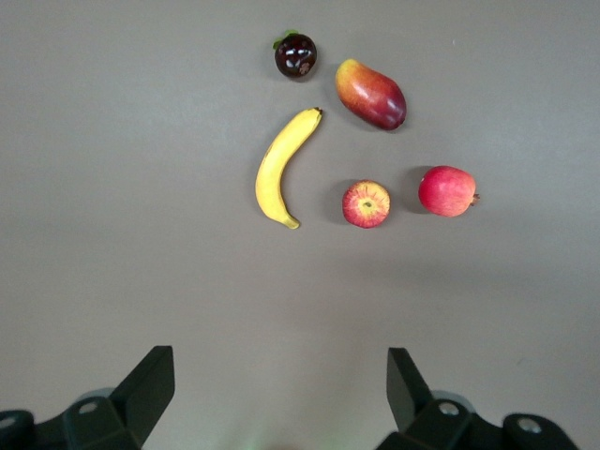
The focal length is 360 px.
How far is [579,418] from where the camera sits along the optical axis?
643 mm

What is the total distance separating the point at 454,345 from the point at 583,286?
0.230 meters

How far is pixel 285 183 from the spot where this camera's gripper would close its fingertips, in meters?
0.454

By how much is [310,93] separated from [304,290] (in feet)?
1.063

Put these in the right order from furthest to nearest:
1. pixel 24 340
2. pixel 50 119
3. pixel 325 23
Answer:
pixel 24 340, pixel 50 119, pixel 325 23

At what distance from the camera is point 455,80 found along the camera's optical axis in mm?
547

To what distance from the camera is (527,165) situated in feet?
1.849

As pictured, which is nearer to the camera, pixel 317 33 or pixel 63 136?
pixel 317 33

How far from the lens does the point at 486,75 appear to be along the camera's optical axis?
542 mm

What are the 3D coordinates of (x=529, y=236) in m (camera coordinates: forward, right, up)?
(0.585, 0.367, -0.012)

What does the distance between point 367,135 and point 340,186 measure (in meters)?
0.090

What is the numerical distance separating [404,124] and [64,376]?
77.7 centimetres

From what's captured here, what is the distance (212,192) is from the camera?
607 mm

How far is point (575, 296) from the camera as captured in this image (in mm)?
599

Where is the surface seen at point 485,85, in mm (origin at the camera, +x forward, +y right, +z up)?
(545, 276, 217)

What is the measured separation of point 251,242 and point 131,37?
376 millimetres

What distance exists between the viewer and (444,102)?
21.82 inches

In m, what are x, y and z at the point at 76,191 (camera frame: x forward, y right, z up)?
(0.621, -0.390, 0.064)

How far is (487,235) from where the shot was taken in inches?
23.20

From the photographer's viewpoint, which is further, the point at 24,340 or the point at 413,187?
the point at 24,340

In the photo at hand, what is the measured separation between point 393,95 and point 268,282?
35.9 centimetres

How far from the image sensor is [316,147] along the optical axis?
1.908ft

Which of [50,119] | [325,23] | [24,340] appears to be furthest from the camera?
[24,340]

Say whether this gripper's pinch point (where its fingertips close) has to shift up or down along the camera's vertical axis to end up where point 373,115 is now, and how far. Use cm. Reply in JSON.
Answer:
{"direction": "up", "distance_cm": 22.5}

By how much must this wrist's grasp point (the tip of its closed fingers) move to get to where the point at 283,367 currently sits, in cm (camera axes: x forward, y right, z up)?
(49.8, -2.5, -19.2)

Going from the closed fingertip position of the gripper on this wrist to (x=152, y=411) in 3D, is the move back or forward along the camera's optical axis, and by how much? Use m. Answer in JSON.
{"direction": "back", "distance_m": 0.033}

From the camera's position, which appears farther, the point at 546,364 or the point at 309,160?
the point at 546,364
